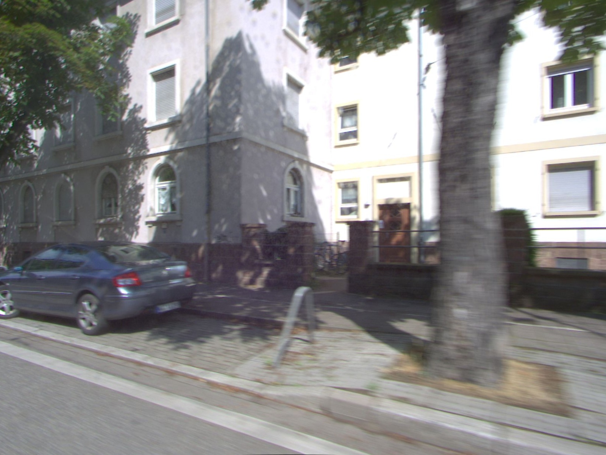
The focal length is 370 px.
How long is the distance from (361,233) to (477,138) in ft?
17.3

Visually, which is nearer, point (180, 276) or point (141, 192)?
point (180, 276)

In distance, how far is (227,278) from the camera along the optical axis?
10.5 meters

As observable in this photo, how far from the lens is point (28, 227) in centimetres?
1644

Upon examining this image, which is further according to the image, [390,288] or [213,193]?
[213,193]

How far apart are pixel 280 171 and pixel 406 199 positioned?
5.01 m

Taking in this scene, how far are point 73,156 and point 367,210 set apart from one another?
12.0 metres

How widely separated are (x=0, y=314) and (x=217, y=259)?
5117mm

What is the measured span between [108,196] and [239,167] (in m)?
6.36

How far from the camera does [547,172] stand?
12.0 metres

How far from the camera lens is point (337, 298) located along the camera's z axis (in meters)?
8.19

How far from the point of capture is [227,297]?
8.53m

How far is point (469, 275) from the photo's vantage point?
342cm

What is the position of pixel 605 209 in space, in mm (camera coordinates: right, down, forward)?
(8873, -512, 11298)

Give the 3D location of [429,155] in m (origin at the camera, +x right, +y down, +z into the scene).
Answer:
(4.57, -2.51, 13.77)

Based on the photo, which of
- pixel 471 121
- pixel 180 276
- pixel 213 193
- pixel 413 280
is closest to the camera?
pixel 471 121

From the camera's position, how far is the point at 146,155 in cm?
1234

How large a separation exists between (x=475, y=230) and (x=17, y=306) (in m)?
7.80

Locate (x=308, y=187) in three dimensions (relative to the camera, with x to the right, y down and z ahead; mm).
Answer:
(188, -1425, 13806)

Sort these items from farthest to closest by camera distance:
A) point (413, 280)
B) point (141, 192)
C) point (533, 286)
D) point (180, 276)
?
point (141, 192) > point (413, 280) > point (533, 286) > point (180, 276)

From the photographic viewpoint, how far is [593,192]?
11.6 meters

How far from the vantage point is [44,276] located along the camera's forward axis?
6.35m

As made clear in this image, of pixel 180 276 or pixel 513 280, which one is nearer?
pixel 180 276
